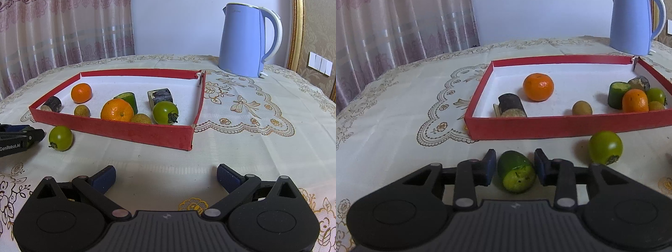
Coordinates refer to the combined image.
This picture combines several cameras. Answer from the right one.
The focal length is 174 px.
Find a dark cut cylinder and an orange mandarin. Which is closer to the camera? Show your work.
Dark cut cylinder: pixel (512, 105), depth ≈ 18.9 cm
Orange mandarin: pixel (538, 87), depth ≈ 23.0 cm
Comparison: 18.9 < 23.0
Closer to the camera: dark cut cylinder
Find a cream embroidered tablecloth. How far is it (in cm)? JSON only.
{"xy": [393, 126], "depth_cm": 23.7}
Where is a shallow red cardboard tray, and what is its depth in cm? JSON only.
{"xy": [578, 124], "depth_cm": 17.1}
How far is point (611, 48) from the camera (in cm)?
47.8
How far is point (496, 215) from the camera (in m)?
0.053
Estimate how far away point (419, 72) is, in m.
0.451
